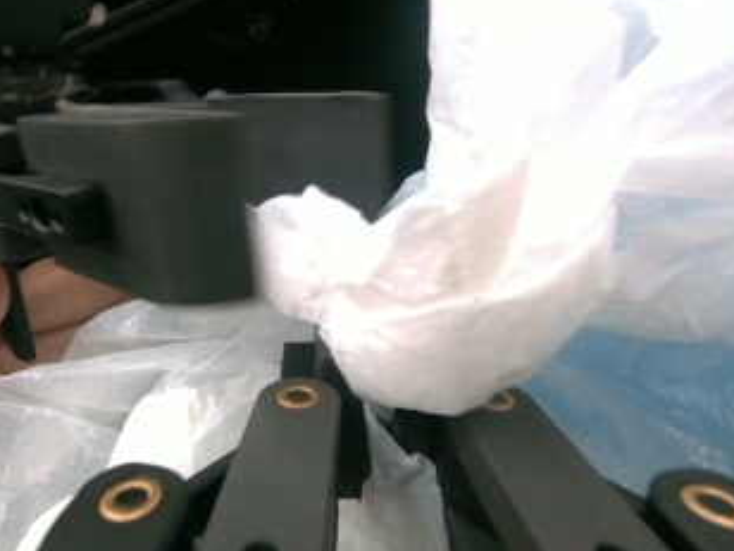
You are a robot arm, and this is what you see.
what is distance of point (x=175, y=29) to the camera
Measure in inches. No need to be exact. ~30 inches
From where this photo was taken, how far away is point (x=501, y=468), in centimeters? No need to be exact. ~6 centimeters
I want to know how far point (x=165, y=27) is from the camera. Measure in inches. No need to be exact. ~30 inches
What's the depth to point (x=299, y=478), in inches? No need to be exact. ~2 inches
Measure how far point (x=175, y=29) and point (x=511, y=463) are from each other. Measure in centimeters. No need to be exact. ~87 centimeters
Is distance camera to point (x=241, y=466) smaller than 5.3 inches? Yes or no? yes
